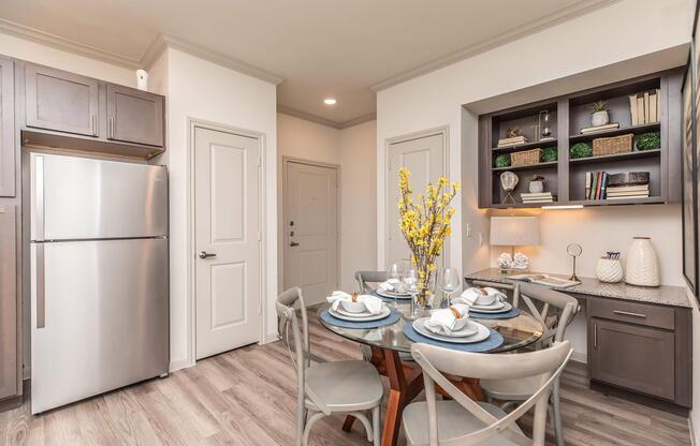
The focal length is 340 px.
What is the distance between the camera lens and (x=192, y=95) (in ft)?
9.96

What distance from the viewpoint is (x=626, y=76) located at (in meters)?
2.53

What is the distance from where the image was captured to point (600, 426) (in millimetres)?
2080

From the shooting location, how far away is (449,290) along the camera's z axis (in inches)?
69.3

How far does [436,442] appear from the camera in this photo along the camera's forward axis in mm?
1136

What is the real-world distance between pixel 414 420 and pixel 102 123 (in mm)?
2970

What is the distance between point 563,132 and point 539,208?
72 centimetres

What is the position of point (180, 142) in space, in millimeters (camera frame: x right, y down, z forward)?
(-1488, -714, 2969)

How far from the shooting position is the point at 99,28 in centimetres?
270

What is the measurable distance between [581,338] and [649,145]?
1.68 meters

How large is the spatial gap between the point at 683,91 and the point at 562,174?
2.89 ft

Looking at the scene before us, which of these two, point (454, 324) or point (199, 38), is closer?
point (454, 324)

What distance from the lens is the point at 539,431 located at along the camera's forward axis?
3.60 feet

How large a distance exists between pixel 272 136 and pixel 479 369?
3.20 metres

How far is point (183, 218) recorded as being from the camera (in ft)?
9.75

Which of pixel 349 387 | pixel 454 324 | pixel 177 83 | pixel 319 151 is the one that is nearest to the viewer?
pixel 454 324

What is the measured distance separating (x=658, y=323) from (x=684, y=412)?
59 centimetres

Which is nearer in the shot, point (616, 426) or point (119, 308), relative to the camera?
point (616, 426)

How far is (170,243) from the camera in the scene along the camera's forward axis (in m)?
2.89

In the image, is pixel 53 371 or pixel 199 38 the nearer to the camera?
pixel 53 371

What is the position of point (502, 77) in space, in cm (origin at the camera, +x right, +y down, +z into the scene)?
(132, -125, 290)

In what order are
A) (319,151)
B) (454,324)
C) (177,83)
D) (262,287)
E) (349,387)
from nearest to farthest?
(454,324) → (349,387) → (177,83) → (262,287) → (319,151)

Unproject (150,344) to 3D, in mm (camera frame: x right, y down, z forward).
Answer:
(-1572, 962, 2662)
